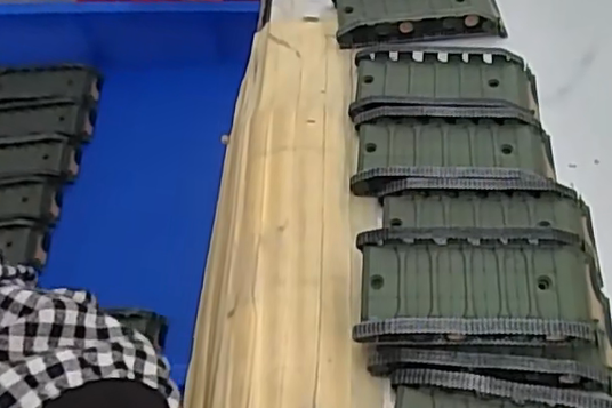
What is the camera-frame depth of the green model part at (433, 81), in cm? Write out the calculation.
Edge pixels: (355, 84), (535, 84)
Actual size across the line of sight ≈ 9.5 cm
Size in the image = 535 - 355 = 180 px
Focal length ≈ 700 px
Depth = focal length × actual size / size in the image = 700 × 9.5 / 180 = 36.9 cm
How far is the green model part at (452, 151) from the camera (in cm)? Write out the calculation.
Edge pixels: (356, 160), (551, 146)
Actual size across the line of sight ≈ 9.5 cm
Size in the image = √((551 - 356)² + (160 - 146)²) = 196 px
Depth = focal length × actual size / size in the image = 700 × 9.5 / 196 = 33.9 cm
